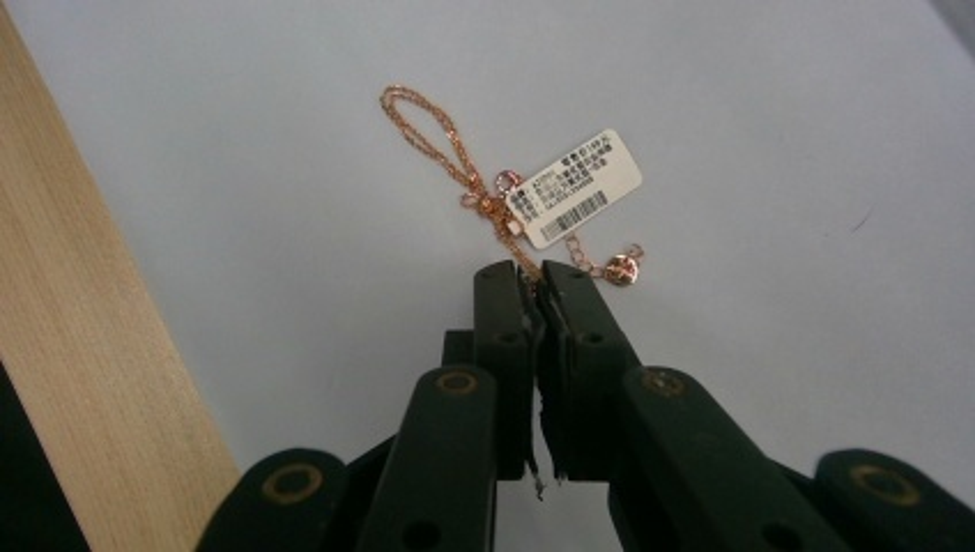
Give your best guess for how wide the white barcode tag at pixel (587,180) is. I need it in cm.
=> 1.5 cm or so.
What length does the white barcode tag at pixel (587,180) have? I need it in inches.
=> My estimate is 1.2 in.
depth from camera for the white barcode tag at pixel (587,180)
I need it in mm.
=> Approximately 116 mm.
